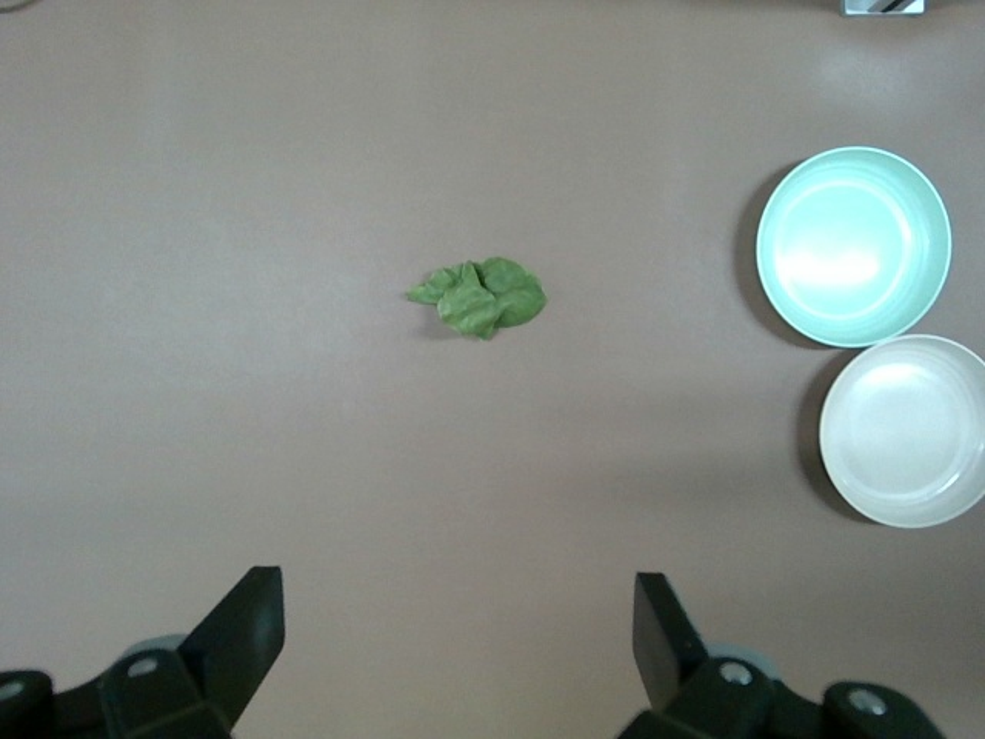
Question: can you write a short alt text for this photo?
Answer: a robot gripper over a plain tabletop with a leafy green item and two round dishes.

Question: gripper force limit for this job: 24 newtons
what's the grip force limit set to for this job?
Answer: 24 newtons

Question: depth of the lettuce at (x=480, y=299)
I need it in metres.
Answer: Maybe 0.571 m.

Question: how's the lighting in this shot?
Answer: fairly even, with some glare

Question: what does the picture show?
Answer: it's a view past two dark gripper fingers of a grayish-brown surface with some green leaves near the middle and a mint green dish and a white dish on the right.

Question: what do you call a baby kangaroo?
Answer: a joey

